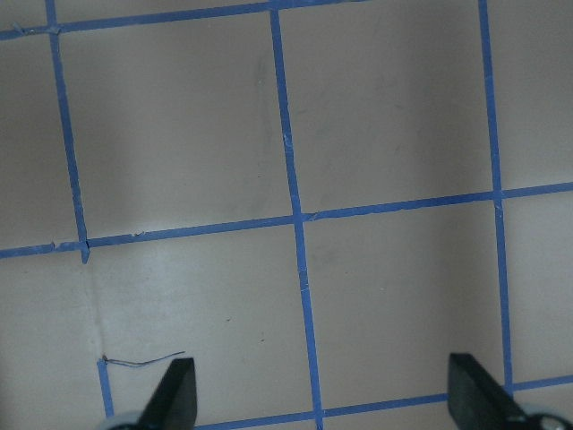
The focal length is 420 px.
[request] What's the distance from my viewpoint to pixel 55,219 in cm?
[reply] I'd estimate 47.2 centimeters.
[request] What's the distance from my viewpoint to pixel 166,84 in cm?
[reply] I'd estimate 46.4 centimeters.
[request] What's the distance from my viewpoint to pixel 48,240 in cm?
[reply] I'd estimate 47.4 centimeters.
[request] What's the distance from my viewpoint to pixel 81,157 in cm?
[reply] I'd estimate 46.7 centimeters.
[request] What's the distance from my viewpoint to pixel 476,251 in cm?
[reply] I'd estimate 49.7 centimeters.
